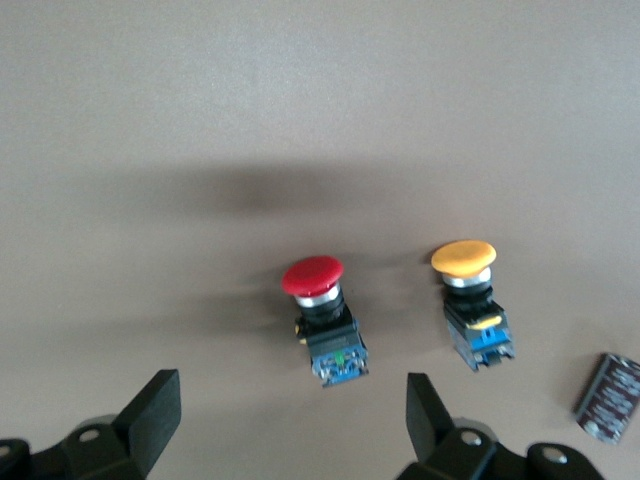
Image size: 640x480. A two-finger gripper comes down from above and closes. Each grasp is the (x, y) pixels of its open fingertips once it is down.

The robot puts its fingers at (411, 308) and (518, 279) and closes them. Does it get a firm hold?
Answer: Yes

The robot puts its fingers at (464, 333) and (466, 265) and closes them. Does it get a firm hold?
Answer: No

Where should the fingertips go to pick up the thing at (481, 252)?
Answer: [[430, 313], [499, 287]]

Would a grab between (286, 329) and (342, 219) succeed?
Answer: No

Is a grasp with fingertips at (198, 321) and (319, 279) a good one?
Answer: No

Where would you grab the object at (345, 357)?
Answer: [[280, 330], [367, 303]]

